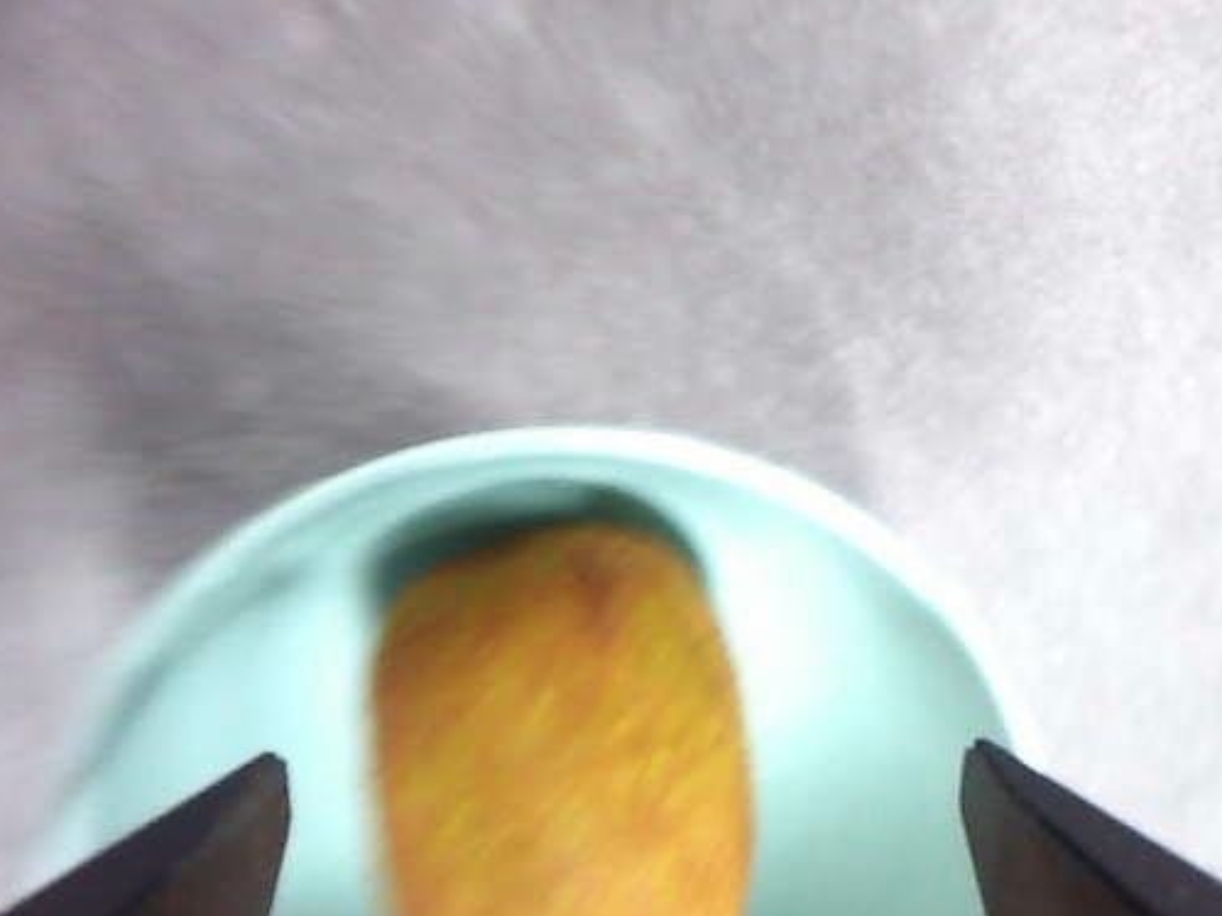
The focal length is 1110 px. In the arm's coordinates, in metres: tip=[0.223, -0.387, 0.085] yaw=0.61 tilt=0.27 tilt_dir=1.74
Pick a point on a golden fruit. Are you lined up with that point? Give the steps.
Golden fruit: at (566, 767)
Going straight down, the gripper lands at: (620, 722)
Error right in the image ≈ -0.007 m
Error up in the image ≈ -0.005 m
Image right, in the arm's axes = (cos(yaw), sin(yaw)) = (cos(0.61), sin(0.61)) = (0.820, 0.573)
Image up, in the arm's axes = (-sin(yaw), cos(yaw)) = (-0.573, 0.820)
Move = error right * image right + error up * image up = -0.007 * (0.820, 0.573) + (-0.005) * (-0.573, 0.820) = (-0.003, -0.008) m
Goal = tip + move = (0.223, -0.387) + (-0.003, -0.008) = (0.220, -0.395) m
Length of the move = sqrt((-0.003)^2 + (-0.008)^2) = 0.009 m
Lined up (within 0.02 m)? 0.009 < 0.02, so yes
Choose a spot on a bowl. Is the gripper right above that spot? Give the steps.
Bowl: at (882, 904)
Going straight down, the gripper lands at: (620, 722)
Error right in the image ≈ 0.050 m
Error up in the image ≈ -0.047 m
Image right, in the arm's axes = (cos(yaw), sin(yaw)) = (cos(0.61), sin(0.61)) = (0.820, 0.573)
Image up, in the arm's axes = (-sin(yaw), cos(yaw)) = (-0.573, 0.820)
Move = error right * image right + error up * image up = 0.050 * (0.820, 0.573) + (-0.047) * (-0.573, 0.820) = (0.068, -0.010) m
Goal = tip + move = (0.223, -0.387) + (0.068, -0.010) = (0.291, -0.397) m
Length of the move = sqrt(0.068^2 + (-0.010)^2) = 0.069 m
Lined up (within 0.02 m)? 0.069 >= 0.02, so no
